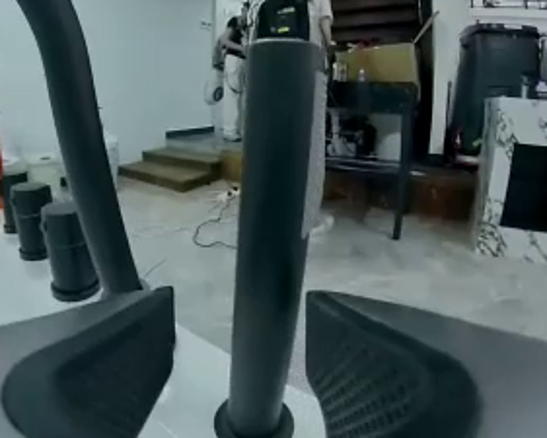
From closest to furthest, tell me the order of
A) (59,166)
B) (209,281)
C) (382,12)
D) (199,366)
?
(199,366) → (209,281) → (59,166) → (382,12)

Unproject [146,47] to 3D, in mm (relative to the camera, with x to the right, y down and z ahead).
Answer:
(-1555, -2076, 3006)

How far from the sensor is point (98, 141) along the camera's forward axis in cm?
13.1

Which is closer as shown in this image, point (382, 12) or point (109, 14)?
point (109, 14)

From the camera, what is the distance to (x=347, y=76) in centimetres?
209.1

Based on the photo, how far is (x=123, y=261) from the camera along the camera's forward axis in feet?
0.551

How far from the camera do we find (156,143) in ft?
11.971

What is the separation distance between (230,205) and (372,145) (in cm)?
131.6

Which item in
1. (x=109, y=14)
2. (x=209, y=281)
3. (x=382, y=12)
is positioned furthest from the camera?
(x=382, y=12)

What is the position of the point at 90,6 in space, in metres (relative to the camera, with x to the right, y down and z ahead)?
(-1.920, -2.161, 2.193)

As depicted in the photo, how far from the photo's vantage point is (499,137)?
1416 mm

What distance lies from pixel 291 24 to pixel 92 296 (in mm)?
1452

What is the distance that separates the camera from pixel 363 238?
1.894 meters

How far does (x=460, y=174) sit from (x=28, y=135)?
12.390ft

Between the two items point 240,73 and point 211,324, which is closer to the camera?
point 211,324

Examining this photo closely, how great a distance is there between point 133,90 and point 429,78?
316.6 cm

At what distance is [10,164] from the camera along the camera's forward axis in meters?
1.601

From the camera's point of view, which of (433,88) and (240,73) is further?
(240,73)

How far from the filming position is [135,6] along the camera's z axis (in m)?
2.641

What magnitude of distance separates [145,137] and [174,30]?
60.86 inches

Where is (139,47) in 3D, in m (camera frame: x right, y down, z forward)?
(-1.613, -2.021, 2.908)

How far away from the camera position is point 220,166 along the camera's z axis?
3.053 meters

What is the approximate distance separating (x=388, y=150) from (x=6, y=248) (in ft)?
8.262
